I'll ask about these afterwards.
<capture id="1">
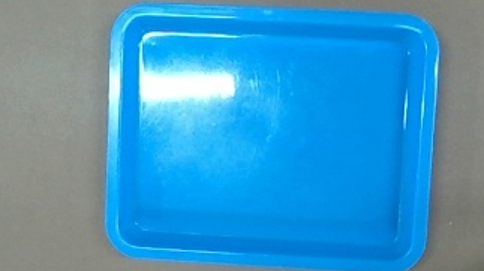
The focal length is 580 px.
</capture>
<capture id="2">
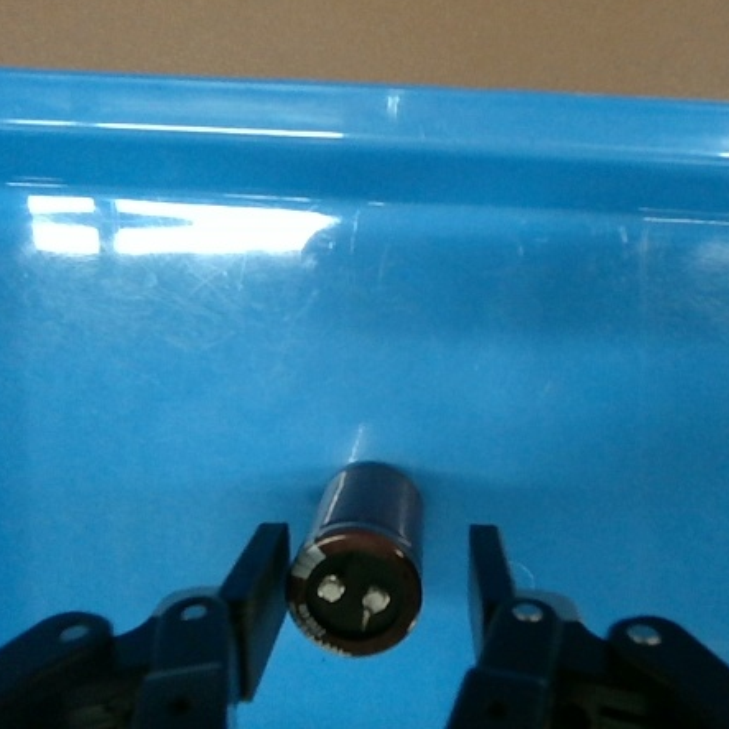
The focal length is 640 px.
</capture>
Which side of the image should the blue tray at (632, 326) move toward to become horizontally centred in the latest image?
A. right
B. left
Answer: B.
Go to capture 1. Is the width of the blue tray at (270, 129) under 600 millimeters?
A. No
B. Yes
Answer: B.
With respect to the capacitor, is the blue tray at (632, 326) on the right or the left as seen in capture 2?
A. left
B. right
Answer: B.
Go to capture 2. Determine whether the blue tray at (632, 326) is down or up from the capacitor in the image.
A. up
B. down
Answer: A.
